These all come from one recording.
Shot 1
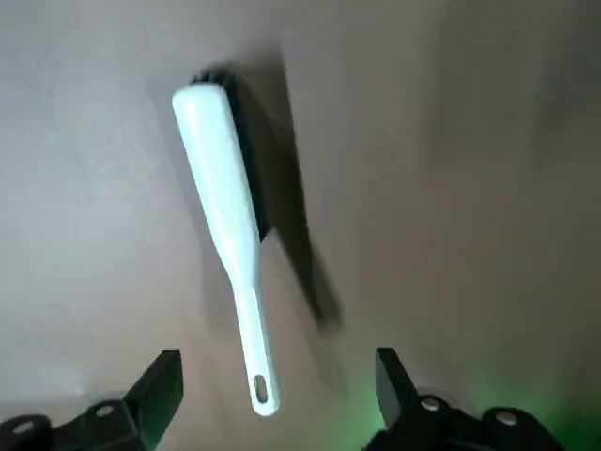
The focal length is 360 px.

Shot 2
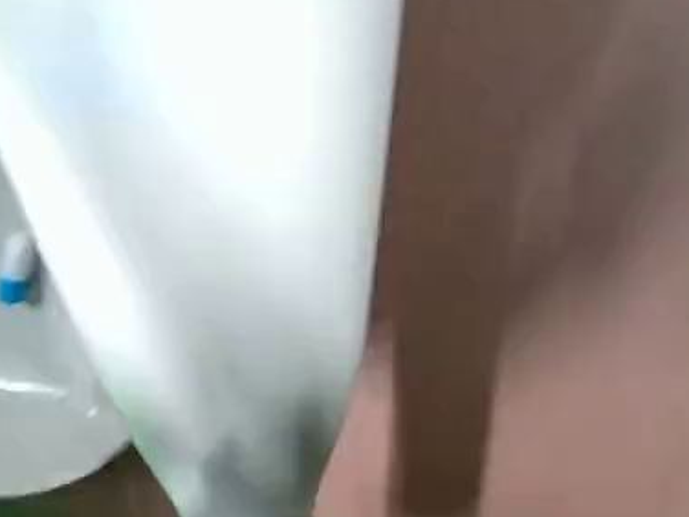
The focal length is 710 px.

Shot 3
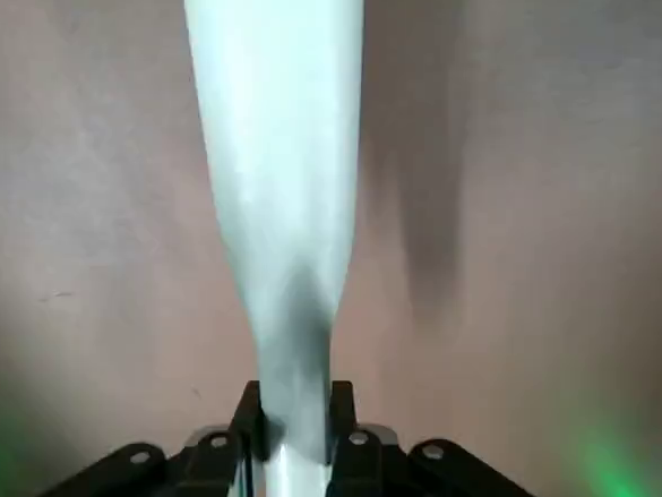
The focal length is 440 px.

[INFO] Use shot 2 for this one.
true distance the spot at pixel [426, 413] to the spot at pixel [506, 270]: 5.2 cm
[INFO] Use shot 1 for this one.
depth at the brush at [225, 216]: 27.0 cm
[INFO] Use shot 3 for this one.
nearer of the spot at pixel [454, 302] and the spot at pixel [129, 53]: the spot at pixel [129, 53]
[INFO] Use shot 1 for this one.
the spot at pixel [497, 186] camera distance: 31.6 cm
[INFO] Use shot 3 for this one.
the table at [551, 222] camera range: 23.3 cm
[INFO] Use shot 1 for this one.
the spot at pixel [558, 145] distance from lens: 29.8 cm
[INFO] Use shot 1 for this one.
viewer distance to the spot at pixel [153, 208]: 33.6 cm
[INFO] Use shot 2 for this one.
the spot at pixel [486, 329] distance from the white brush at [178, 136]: 11.7 cm
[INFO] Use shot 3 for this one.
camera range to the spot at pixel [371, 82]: 18.9 cm
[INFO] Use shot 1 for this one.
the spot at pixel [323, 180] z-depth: 32.0 cm
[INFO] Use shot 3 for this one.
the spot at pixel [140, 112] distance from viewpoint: 19.2 cm
